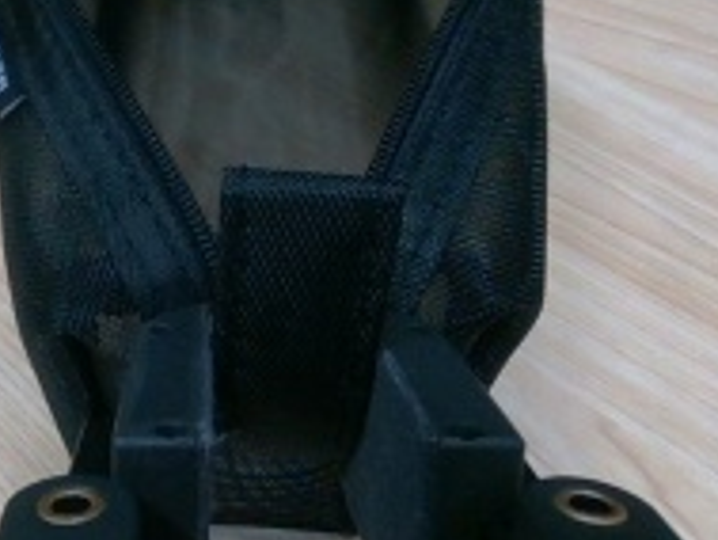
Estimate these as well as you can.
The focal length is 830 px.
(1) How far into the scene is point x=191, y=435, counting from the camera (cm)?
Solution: Somewhere near 7.2 centimeters.
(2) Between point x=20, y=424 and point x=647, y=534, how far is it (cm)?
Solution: approx 12.0 centimeters
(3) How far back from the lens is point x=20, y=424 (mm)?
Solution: I'd say 152 millimeters.
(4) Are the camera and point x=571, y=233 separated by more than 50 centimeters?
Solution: no
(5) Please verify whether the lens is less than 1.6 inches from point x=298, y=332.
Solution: no
